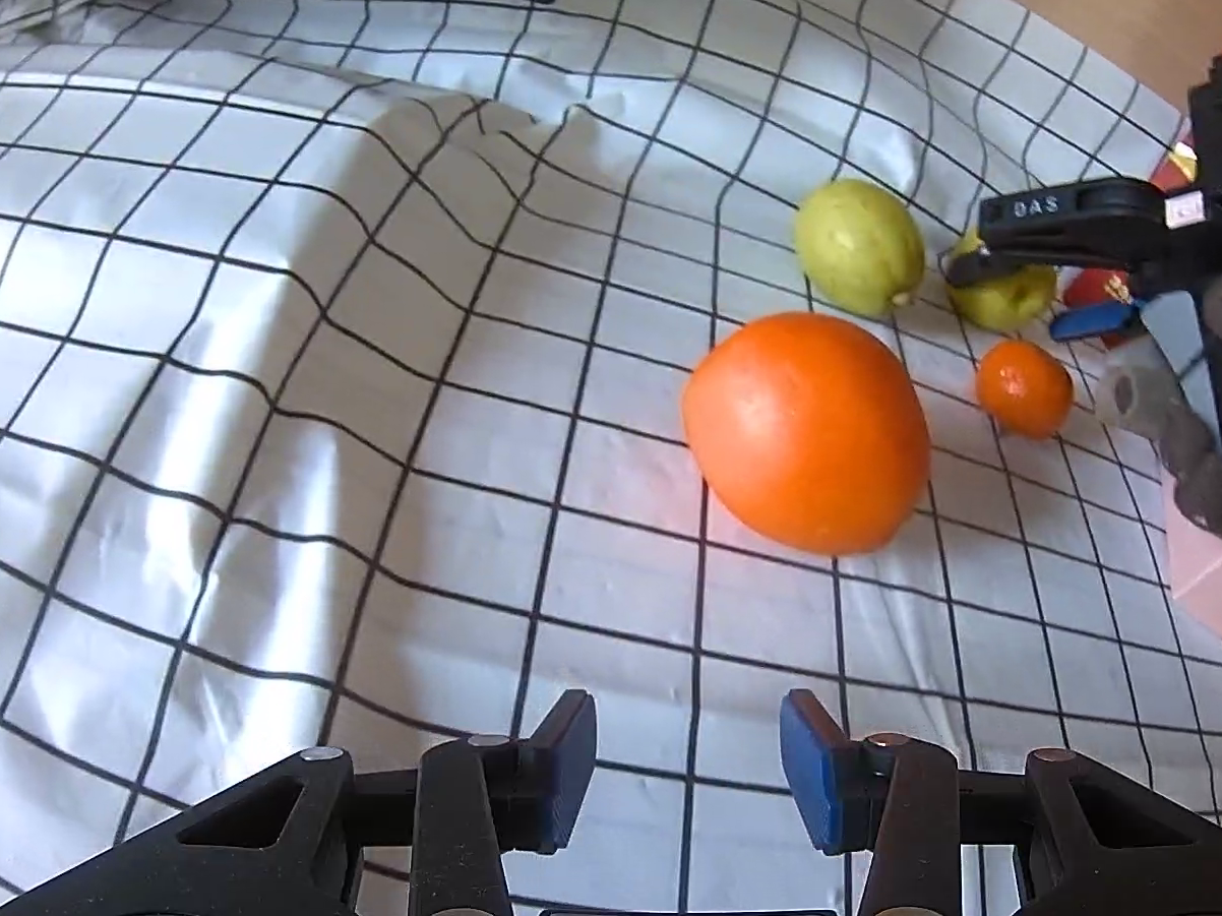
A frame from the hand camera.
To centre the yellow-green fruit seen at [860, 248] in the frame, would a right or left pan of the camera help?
Right.

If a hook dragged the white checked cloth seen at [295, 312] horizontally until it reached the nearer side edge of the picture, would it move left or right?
Left.

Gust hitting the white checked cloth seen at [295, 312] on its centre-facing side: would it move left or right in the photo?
Left.

